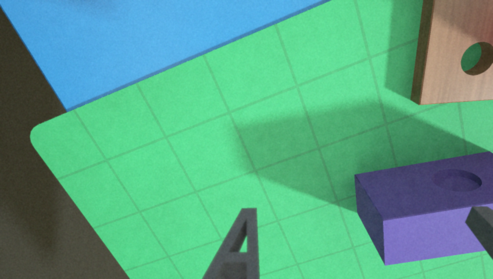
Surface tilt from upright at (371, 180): 0°
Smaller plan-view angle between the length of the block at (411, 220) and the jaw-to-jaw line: 11°
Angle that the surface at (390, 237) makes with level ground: 0°
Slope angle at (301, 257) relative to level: 0°
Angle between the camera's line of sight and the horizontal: 67°
